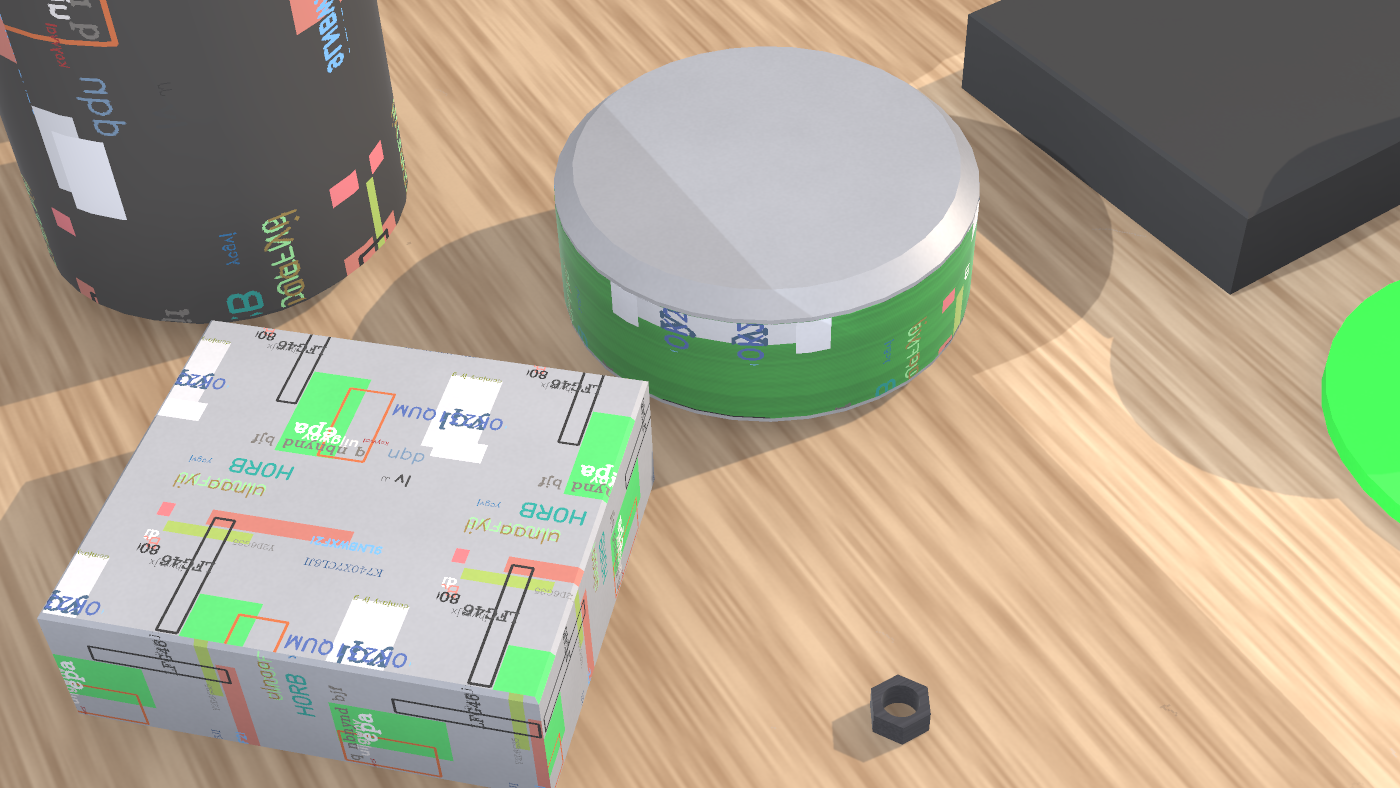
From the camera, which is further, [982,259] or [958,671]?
[982,259]

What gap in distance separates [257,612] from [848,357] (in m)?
0.120

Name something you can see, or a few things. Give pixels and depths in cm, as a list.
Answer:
- box (362, 555): 31.6 cm

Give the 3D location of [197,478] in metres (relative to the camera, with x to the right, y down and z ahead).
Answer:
(-0.087, 0.015, 0.329)

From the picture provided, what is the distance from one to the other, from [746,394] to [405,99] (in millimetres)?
138

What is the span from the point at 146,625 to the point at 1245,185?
0.757 ft

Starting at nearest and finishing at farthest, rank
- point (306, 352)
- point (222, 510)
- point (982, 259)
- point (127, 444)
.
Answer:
1. point (222, 510)
2. point (306, 352)
3. point (127, 444)
4. point (982, 259)

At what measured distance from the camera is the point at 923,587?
34.4cm

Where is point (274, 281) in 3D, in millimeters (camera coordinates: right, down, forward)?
(-87, -23, 387)

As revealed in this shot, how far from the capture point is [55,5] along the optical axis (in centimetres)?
33.6

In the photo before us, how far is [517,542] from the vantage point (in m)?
0.317

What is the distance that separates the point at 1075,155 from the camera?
421 mm

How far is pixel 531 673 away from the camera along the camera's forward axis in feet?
0.978

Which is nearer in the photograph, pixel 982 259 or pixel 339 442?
pixel 339 442

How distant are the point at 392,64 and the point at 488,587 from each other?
0.193 meters

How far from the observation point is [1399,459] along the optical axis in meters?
0.358

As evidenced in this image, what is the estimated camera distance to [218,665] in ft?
1.007

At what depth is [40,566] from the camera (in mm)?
353
